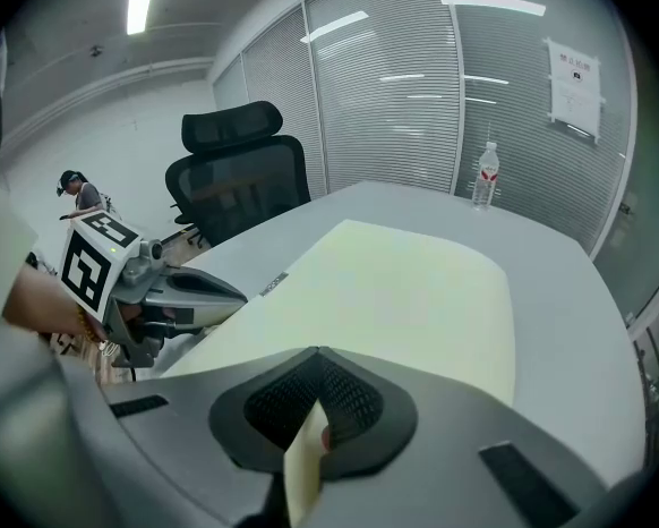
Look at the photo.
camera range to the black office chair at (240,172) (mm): 487
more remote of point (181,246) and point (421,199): point (181,246)
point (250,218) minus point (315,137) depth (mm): -789
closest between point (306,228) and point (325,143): point (306,228)
